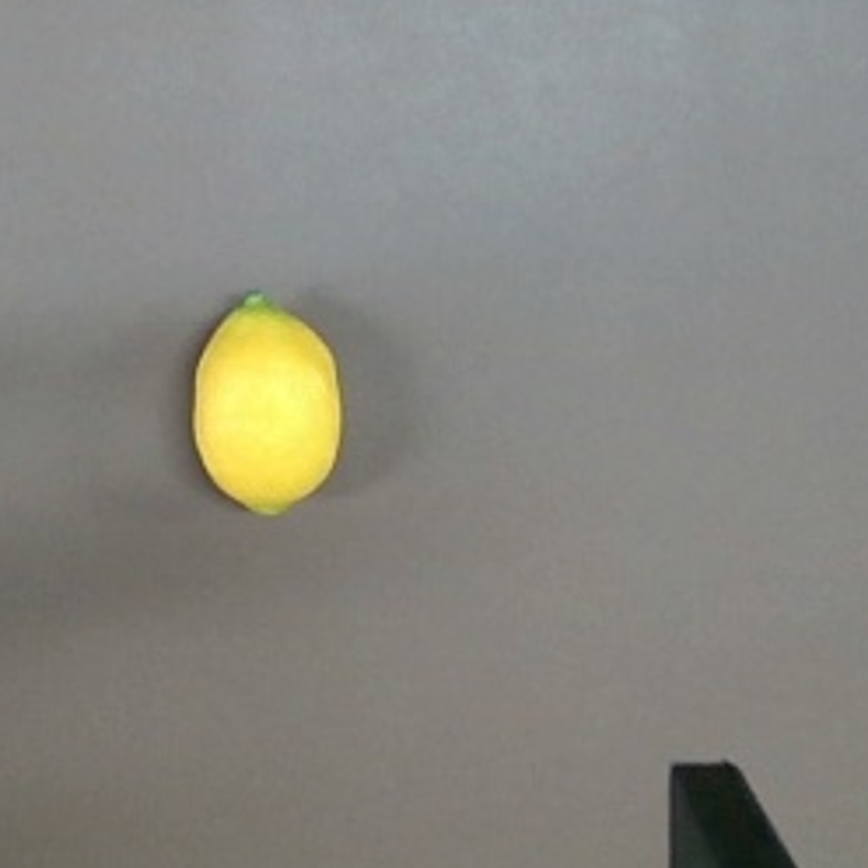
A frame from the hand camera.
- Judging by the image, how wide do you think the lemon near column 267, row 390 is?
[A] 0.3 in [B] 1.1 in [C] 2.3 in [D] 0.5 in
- [C] 2.3 in
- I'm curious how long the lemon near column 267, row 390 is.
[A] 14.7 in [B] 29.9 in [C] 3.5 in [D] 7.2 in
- [C] 3.5 in
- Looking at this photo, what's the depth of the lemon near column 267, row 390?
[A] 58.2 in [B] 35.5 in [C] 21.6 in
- [C] 21.6 in
